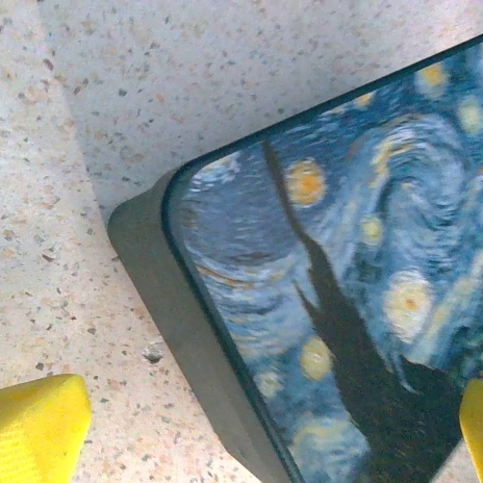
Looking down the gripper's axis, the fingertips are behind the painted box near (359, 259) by 1.5 inches.
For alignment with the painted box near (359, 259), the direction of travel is right.
